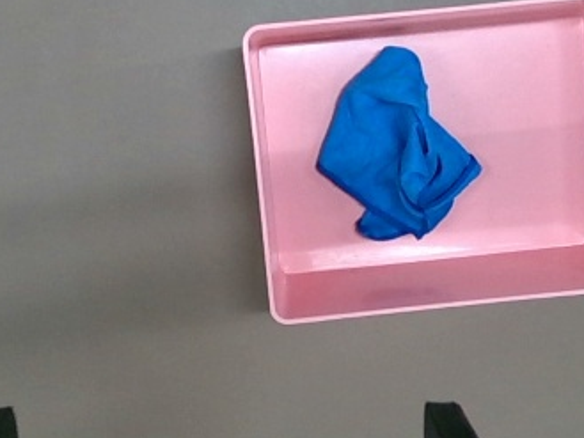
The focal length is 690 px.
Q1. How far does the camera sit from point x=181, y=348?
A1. 66.3 centimetres or so.

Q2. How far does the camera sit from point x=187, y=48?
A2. 60.3 centimetres or so.

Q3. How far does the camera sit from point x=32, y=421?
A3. 67.4 centimetres or so.

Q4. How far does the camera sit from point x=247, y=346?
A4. 66.5 centimetres or so.

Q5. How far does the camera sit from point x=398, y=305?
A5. 57.5 centimetres or so.

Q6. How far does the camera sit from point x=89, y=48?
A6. 59.9 centimetres or so.

